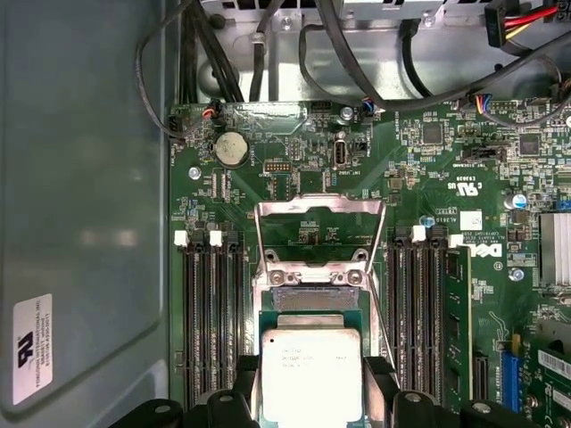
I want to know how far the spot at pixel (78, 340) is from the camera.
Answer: The depth is 13.3 cm.
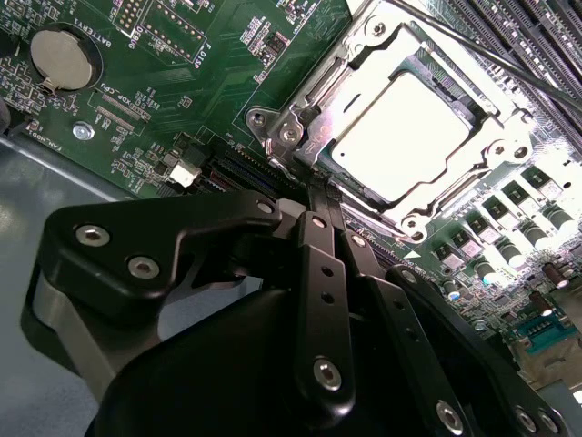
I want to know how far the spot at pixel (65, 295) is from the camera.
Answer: The depth is 7.0 cm.
